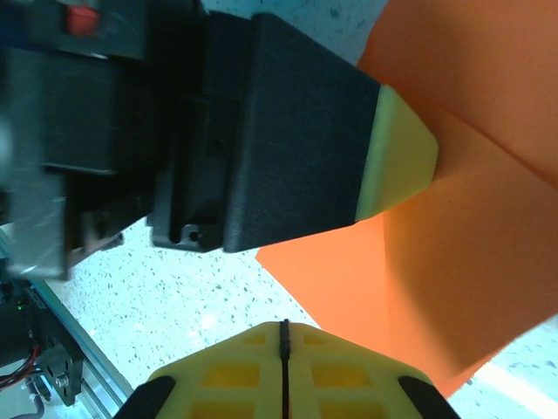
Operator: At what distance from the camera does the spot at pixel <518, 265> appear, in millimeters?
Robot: It's roughly 105 mm from the lens.
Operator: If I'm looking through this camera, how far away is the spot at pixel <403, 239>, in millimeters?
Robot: Maybe 126 mm.
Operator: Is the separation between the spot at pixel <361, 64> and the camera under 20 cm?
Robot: yes
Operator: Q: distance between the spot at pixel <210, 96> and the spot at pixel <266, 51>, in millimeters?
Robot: approx 17 mm
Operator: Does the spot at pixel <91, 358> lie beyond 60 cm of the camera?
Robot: no
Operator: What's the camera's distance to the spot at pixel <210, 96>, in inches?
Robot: It's about 3.3 in away.
